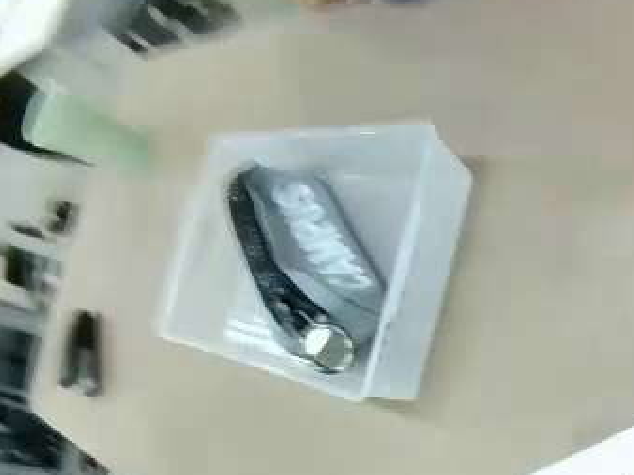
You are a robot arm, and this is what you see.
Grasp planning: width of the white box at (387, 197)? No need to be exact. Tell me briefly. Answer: I'd estimate 21 centimeters.
